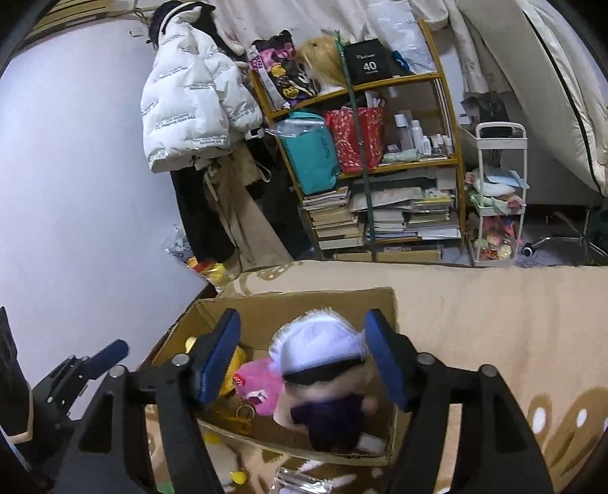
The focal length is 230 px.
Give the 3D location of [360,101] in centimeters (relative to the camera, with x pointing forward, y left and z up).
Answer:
(69.2, -20.2, 53.4)

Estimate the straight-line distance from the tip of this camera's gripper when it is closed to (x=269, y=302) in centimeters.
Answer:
12.2

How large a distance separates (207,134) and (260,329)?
24.09 inches

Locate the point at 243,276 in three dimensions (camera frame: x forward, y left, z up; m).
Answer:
(0.546, 0.141, -0.058)

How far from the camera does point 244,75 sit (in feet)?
2.317

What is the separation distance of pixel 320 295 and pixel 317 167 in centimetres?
72.0

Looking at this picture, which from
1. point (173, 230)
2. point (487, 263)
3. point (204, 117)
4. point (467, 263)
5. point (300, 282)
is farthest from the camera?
point (173, 230)

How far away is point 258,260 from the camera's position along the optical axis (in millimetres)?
1129

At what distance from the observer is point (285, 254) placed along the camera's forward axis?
1.085 m

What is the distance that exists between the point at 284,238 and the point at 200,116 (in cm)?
68.6

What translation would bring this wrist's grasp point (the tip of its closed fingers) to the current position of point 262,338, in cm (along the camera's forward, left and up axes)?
(16.0, 5.5, -7.6)

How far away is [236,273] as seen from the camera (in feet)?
3.571

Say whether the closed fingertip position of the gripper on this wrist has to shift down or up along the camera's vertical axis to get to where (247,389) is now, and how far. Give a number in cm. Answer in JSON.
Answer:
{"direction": "down", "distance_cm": 11.7}

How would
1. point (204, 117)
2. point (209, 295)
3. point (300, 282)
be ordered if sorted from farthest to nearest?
point (209, 295), point (204, 117), point (300, 282)

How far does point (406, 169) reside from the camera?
813 mm

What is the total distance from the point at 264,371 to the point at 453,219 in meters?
0.944

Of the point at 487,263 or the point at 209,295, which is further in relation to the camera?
the point at 209,295

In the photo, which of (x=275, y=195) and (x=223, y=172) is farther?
(x=275, y=195)

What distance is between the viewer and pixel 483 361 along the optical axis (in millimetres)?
184

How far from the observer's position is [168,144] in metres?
0.548

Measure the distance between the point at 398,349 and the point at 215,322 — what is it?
277 mm

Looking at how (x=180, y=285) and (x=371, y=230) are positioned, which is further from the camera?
(x=180, y=285)

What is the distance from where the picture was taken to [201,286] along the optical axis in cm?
122.1

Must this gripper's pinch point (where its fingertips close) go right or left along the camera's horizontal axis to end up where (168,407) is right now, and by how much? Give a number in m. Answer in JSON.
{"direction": "left", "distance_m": 0.043}

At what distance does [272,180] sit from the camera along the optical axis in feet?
3.460

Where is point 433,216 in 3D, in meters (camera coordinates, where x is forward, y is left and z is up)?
(0.864, -0.542, 0.150)

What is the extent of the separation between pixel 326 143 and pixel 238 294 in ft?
2.046
